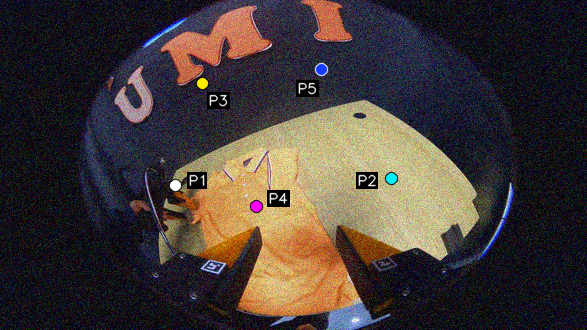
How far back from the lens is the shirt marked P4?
Approx. 0.309 m
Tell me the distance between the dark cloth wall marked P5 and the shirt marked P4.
Approx. 0.536 m
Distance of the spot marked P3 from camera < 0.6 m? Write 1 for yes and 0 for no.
1
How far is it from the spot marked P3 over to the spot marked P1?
Approx. 0.499 m
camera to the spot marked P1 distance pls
Approx. 0.499 m
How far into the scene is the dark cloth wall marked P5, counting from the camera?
Approx. 0.401 m
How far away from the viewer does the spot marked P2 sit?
Approx. 0.275 m
